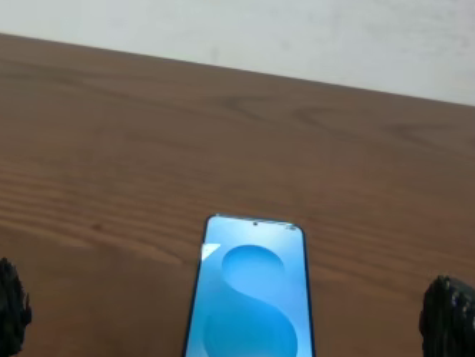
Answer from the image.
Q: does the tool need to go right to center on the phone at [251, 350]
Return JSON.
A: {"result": true}
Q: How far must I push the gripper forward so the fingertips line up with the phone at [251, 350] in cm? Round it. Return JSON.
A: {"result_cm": 11}
